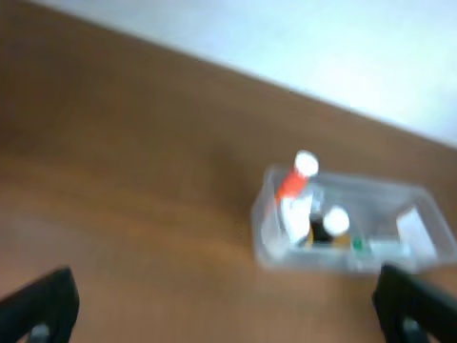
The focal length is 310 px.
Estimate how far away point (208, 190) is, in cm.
53.0
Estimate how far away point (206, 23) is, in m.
0.698
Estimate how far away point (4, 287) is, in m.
0.360
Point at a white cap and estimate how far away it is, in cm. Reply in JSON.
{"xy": [306, 162], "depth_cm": 43.6}
